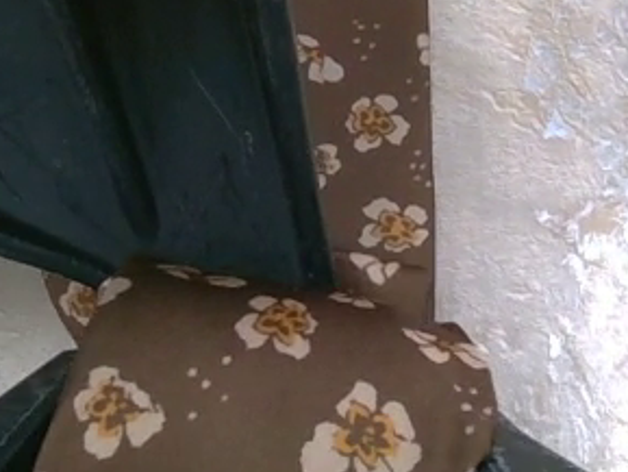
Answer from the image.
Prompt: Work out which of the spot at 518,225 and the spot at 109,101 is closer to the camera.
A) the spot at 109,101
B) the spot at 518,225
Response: A)

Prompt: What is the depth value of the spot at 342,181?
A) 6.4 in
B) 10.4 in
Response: A)

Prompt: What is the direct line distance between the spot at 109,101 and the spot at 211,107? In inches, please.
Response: 0.5 in.

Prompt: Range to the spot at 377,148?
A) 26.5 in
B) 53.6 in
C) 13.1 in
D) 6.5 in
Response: D)

